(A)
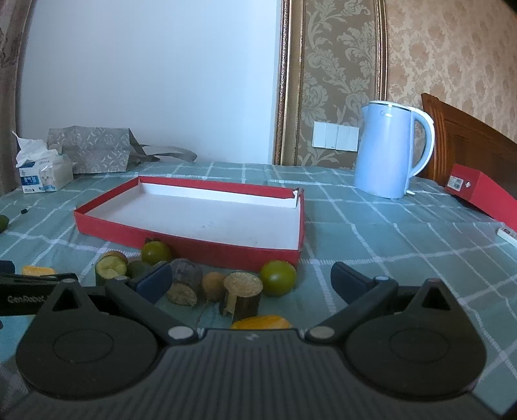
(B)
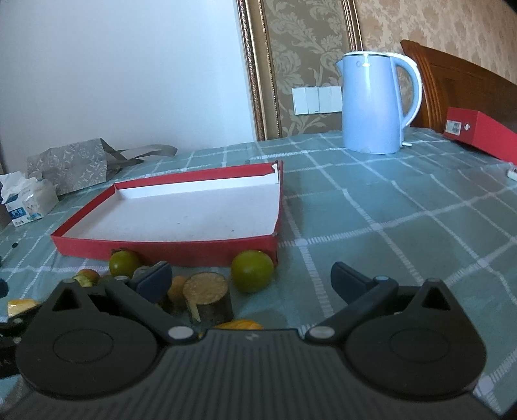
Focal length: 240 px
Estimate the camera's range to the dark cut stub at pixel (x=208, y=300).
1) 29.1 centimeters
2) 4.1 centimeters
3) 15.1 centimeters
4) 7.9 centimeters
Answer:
3
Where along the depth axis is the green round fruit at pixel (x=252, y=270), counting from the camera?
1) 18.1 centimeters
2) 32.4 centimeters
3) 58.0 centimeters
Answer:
1
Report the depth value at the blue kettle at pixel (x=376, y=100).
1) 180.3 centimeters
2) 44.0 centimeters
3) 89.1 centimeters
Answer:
2
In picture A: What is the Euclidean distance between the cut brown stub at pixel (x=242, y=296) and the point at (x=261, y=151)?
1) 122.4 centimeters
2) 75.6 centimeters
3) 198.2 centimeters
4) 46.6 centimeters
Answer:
2
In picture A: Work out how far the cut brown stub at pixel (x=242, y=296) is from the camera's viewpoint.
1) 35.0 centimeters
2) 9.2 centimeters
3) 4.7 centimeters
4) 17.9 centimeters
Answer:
4
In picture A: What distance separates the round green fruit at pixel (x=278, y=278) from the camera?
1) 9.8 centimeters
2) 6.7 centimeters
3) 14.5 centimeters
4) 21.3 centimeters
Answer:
4
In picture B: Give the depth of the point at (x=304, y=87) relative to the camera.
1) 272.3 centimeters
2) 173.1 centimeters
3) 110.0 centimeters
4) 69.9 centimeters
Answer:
4
